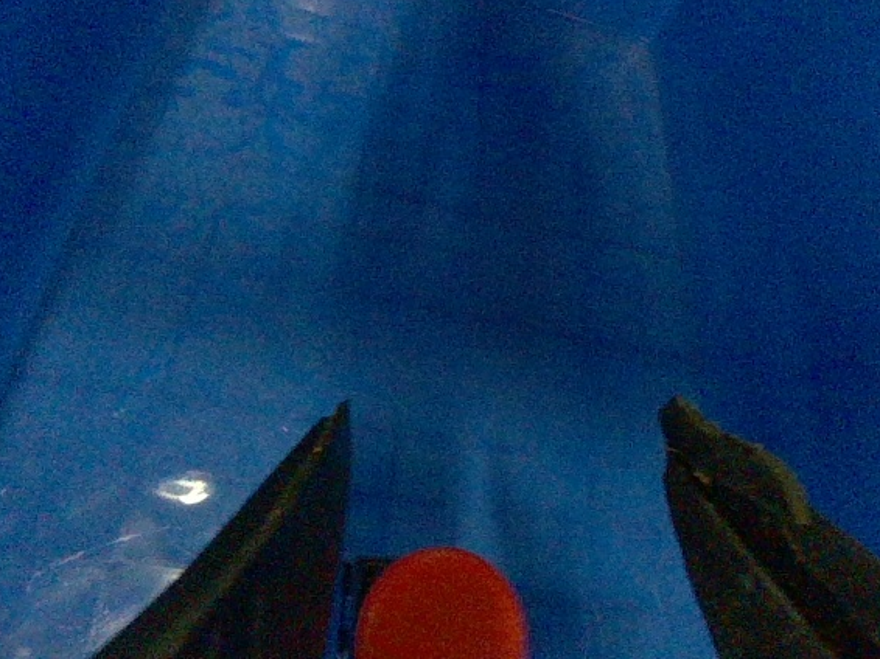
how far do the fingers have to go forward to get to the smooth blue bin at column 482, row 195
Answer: 25.1 cm.
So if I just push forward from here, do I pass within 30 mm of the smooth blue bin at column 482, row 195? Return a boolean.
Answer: False
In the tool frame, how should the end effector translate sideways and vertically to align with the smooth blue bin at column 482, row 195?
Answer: 1.4 cm to the right, 5.6 cm down.
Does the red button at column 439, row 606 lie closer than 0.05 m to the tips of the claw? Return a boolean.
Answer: True
